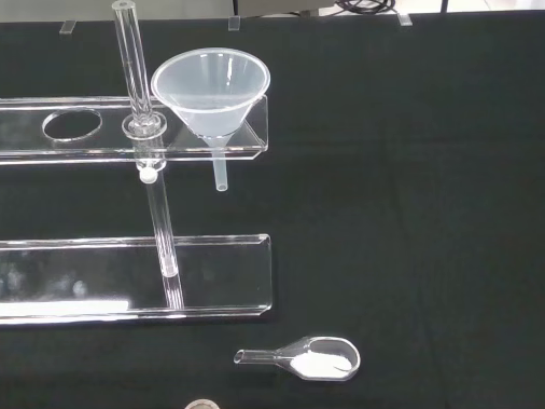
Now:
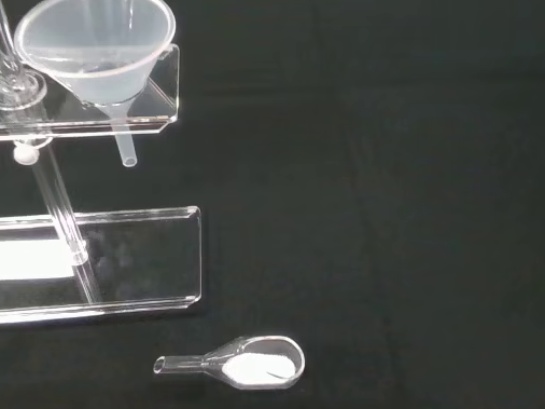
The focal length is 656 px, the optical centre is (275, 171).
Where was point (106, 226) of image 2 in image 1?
[191, 247]
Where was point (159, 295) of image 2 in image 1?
[236, 303]
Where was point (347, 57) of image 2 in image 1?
[395, 117]
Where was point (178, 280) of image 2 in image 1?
[252, 291]
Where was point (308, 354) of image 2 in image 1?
[362, 354]
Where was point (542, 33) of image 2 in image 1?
out of view
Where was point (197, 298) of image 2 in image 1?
[268, 307]
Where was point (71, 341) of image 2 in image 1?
[164, 336]
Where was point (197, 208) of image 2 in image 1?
[267, 236]
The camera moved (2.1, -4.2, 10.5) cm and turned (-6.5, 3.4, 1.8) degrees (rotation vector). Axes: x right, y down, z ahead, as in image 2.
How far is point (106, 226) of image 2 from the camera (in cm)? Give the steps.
Match in image 1: (191, 247)
Lens distortion: small
Without the rotation = (191, 247) rotated by (6.5, -3.4, -1.8) degrees = (153, 176)
Disparity in y = 176 - 226 = -50 px
Pixels from centre = 176 - 171 = 5 px
Depth = (focal length * move down - pixels from centre * move ahead) / disparity = (656 * (-4.2) - 5 * 10.5) / (-50) = (-2755.2 - 52.5) / (-50) = -2807.7 / (-50) = 56.2 cm
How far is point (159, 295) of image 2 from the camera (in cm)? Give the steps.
Match in image 1: (236, 303)
Lens distortion: small
Without the rotation = (236, 303) rotated by (6.5, -3.4, -1.8) degrees = (201, 229)
Disparity in y = 229 - 295 = -66 px
Pixels from centre = 229 - 171 = 58 px
Depth = (focal length * move down - pixels from centre * move ahead) / disparity = (656 * (-4.2) - 58 * 10.5) / (-66) = (-2755.2 - 609) / (-66) = -3364.2 / (-66) = 51.0 cm
